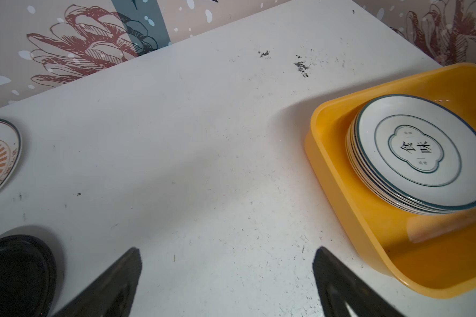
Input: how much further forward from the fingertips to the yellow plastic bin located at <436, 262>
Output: roughly 79 millimetres
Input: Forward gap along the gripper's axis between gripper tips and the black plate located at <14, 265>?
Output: roughly 102 millimetres
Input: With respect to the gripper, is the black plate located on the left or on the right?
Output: left
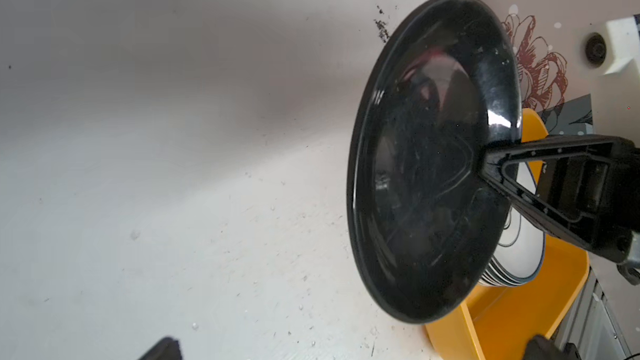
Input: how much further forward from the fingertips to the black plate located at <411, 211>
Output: roughly 85 millimetres
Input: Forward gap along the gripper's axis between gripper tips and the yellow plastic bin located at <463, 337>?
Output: roughly 154 millimetres
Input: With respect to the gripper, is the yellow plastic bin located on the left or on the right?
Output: right
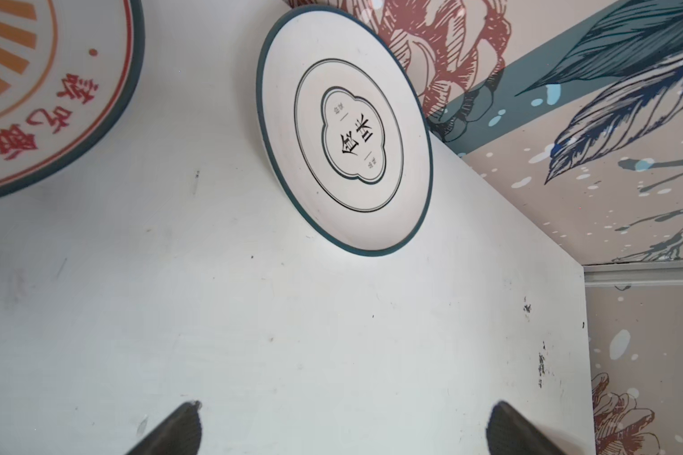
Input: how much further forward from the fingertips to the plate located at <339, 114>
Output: roughly 203 millimetres
